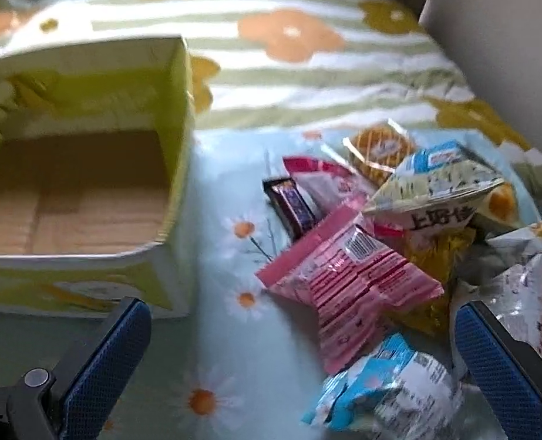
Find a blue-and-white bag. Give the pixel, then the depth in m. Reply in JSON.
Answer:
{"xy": [396, 407], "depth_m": 0.215}

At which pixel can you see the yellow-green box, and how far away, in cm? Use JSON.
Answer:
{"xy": [29, 187], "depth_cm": 35.0}

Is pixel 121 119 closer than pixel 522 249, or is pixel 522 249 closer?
pixel 522 249

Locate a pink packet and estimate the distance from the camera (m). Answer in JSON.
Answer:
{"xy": [352, 287], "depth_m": 0.261}

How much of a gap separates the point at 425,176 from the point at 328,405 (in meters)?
0.19

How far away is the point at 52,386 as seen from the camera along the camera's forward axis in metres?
0.07

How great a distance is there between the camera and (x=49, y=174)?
362mm

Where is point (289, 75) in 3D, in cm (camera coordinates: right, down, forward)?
(4.0, -33.8, 80.2)

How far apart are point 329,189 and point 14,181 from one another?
0.36 meters

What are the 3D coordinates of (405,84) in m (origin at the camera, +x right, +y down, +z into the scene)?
(0.340, -0.347, 0.831)

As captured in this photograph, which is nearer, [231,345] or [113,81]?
[231,345]

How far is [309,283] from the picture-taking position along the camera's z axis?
10.78 inches

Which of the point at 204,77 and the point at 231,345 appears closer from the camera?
the point at 231,345

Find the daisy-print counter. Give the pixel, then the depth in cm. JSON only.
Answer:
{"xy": [211, 404], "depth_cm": 26.6}

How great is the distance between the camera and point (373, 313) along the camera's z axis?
0.870ft

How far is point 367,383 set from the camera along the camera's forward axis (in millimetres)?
231

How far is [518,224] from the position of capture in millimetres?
327

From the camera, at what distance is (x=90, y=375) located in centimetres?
7.8

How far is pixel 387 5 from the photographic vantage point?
42.29 inches

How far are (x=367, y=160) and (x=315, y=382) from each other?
0.25 meters

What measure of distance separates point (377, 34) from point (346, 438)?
1.05m
